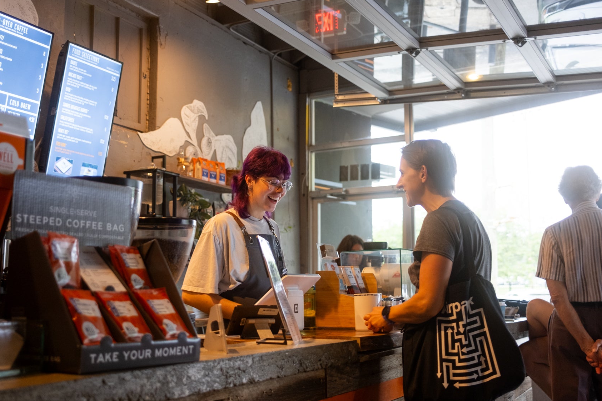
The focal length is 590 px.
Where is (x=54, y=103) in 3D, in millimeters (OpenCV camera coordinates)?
(-1632, -643, 3828)

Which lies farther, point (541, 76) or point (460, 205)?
point (541, 76)

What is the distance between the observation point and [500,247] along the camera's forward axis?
6.67 meters

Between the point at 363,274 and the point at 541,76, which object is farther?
the point at 541,76

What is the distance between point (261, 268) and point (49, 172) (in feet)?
6.68

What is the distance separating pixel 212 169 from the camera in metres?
5.53

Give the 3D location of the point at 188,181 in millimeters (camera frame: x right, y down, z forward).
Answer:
(-1029, -173, 5343)

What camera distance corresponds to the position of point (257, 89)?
6836mm

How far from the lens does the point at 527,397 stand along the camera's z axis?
11.0ft

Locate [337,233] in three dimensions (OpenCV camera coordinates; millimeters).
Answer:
(469, 426, 7522)

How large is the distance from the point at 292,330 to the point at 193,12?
16.0ft

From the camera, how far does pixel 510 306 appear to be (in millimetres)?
4055

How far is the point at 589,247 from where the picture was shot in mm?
2820

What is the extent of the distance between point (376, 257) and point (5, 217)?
183 centimetres

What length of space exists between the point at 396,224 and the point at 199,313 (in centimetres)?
314

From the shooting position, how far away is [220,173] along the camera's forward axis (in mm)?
5639

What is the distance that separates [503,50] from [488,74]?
620 mm

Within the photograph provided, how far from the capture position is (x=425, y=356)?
1.77 meters

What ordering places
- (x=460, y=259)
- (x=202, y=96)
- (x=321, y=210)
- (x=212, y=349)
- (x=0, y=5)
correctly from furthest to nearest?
1. (x=321, y=210)
2. (x=202, y=96)
3. (x=0, y=5)
4. (x=460, y=259)
5. (x=212, y=349)

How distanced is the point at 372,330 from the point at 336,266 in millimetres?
360

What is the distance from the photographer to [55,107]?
382cm

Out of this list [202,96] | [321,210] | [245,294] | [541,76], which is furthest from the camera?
[321,210]

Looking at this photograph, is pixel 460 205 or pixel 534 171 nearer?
pixel 460 205
